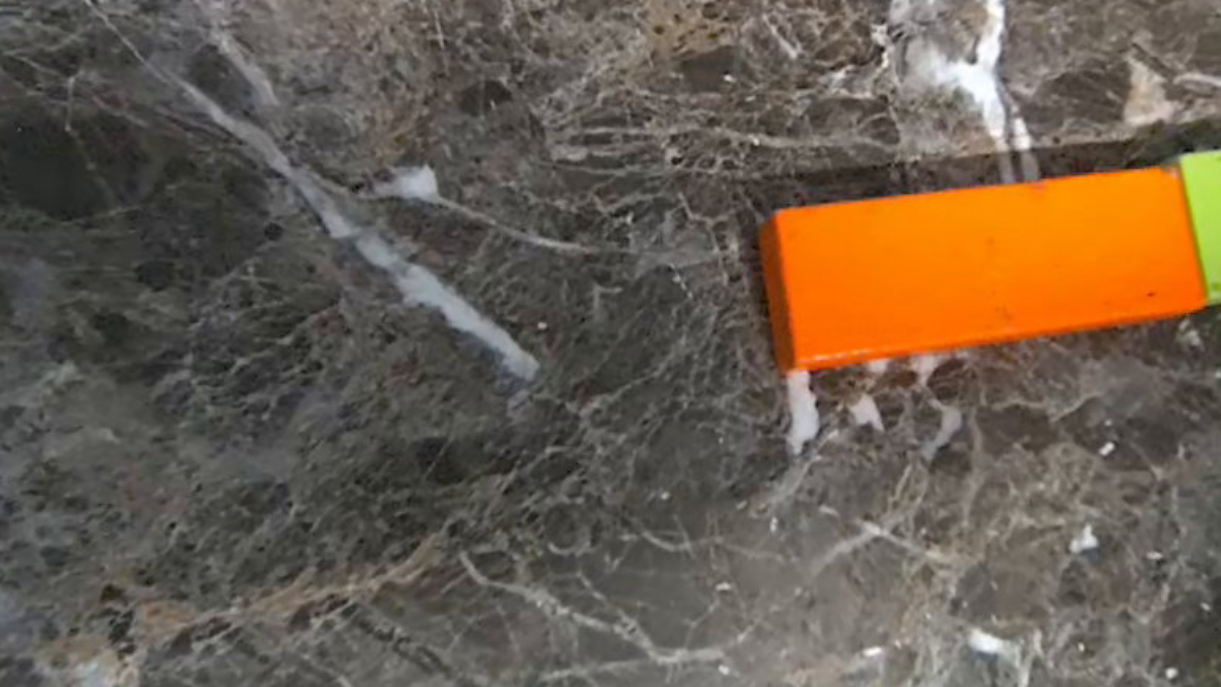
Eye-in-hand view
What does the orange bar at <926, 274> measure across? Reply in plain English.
I'd say 2.9cm.
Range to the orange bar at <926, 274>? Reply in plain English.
About 20.8cm.
